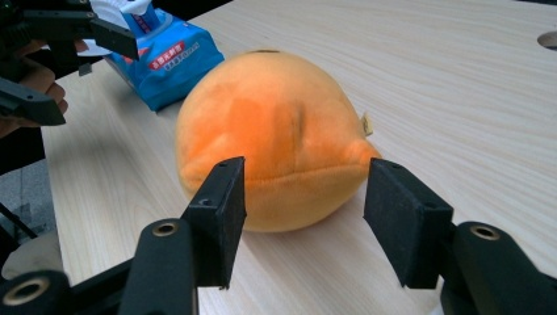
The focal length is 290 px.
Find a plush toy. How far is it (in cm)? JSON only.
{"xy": [276, 138], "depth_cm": 14.4}
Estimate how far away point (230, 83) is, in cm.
16.2
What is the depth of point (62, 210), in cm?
27.3
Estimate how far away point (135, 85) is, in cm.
32.9
